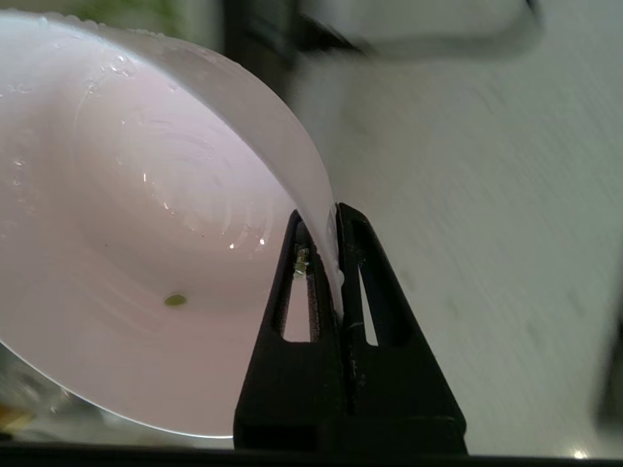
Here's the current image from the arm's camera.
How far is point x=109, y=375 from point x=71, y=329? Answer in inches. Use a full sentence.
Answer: The direct distance between point x=109, y=375 and point x=71, y=329 works out to 1.0 inches.
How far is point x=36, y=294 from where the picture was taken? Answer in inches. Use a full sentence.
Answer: The distance between the lens and point x=36, y=294 is 6.3 inches.
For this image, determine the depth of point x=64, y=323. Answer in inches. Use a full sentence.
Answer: Point x=64, y=323 is at a depth of 6.5 inches.
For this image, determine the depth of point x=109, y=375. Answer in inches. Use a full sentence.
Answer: The range from the camera to point x=109, y=375 is 6.4 inches.
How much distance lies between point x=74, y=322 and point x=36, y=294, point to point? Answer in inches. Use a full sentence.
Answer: Between point x=74, y=322 and point x=36, y=294, the distance is 0.7 inches.
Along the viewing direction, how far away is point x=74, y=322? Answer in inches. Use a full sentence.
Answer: Along the camera's viewing axis, point x=74, y=322 is 6.5 inches out.
